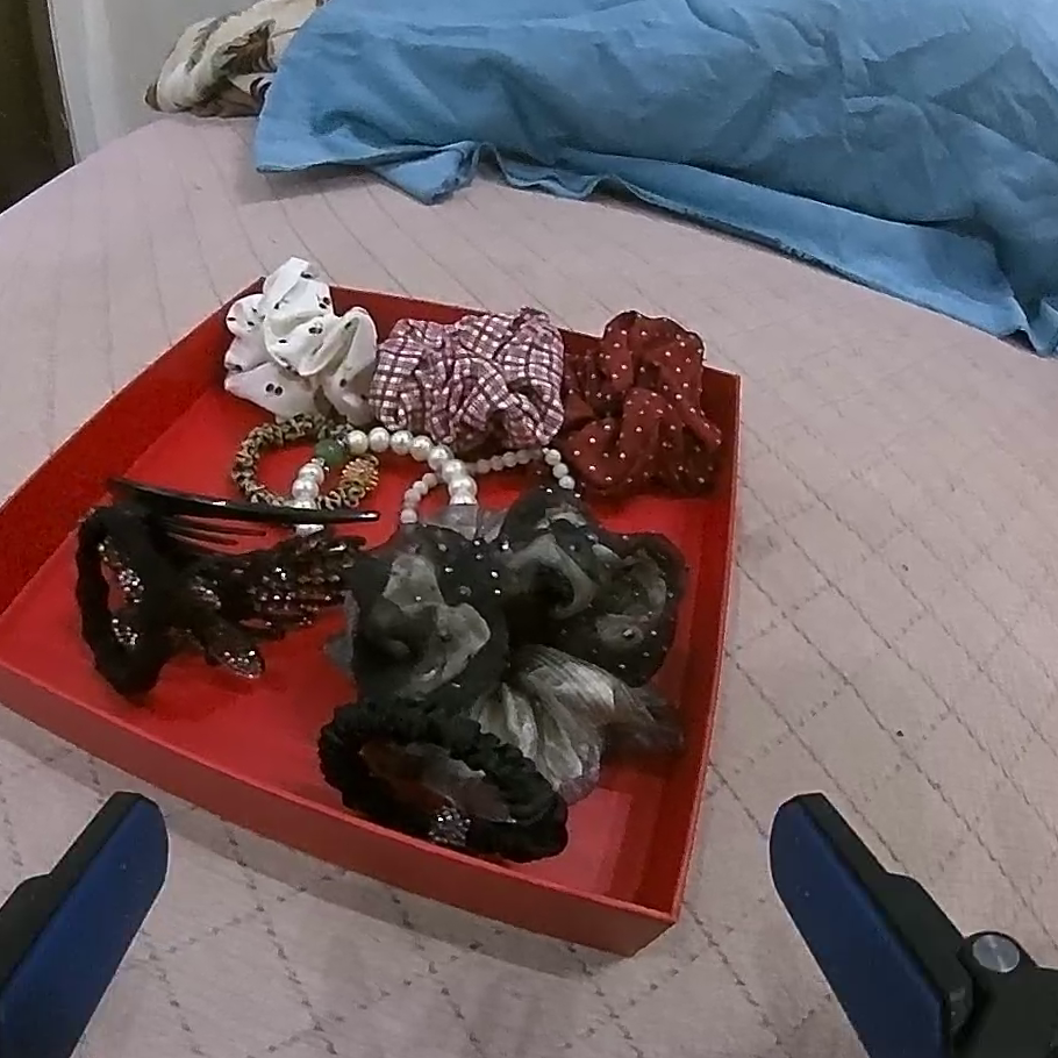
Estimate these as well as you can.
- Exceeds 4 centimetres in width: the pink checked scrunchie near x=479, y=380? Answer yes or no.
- yes
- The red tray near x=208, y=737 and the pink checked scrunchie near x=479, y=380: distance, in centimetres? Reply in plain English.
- roughly 15.5 centimetres
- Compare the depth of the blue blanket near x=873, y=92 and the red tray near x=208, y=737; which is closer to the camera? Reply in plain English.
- The nearer one is the red tray.
